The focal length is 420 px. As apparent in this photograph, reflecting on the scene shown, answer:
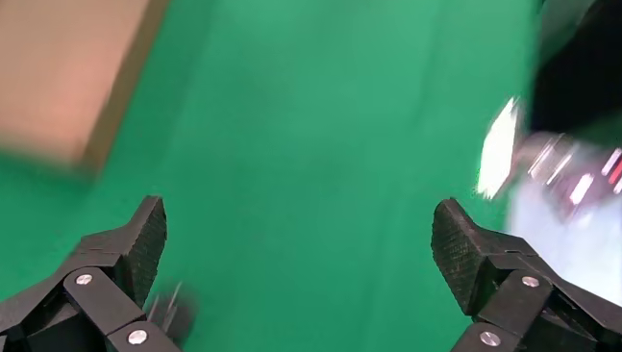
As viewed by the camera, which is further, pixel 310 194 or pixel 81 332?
pixel 310 194

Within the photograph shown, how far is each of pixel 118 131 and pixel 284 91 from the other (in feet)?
0.484

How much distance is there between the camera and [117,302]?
91 mm

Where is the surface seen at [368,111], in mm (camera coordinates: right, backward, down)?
(51, -386, -59)

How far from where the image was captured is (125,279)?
113mm

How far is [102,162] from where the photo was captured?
1.079ft

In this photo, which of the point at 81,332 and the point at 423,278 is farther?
the point at 423,278

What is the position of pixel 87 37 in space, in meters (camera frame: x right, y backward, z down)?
(-0.196, -0.354, -0.123)

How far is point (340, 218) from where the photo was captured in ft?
1.188

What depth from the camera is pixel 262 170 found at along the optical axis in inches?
14.18

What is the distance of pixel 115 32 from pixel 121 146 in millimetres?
104

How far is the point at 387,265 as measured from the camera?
0.359 metres

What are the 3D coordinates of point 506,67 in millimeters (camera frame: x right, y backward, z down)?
(185, -418, -103)

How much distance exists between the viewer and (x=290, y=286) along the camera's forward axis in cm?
34.3

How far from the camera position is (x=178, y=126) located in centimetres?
35.5

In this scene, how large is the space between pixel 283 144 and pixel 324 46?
0.102m

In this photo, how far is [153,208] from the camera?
13.8cm

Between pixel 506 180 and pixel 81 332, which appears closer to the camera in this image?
pixel 81 332

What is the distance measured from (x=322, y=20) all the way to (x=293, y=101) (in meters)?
0.085

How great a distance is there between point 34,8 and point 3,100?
89mm

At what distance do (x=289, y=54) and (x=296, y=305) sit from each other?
0.728ft
